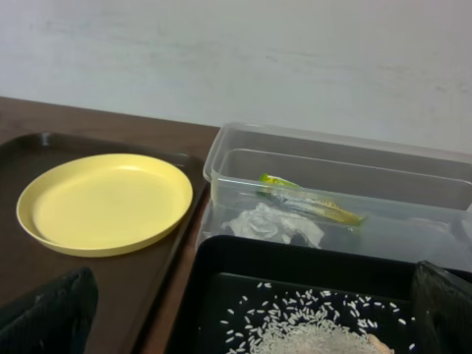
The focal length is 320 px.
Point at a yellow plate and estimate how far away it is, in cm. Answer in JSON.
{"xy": [106, 203], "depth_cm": 37.8}
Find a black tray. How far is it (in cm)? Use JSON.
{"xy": [1, 265], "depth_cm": 29.1}
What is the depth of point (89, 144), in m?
0.481
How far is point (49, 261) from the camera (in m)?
0.301
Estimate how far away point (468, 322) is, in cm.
6.7
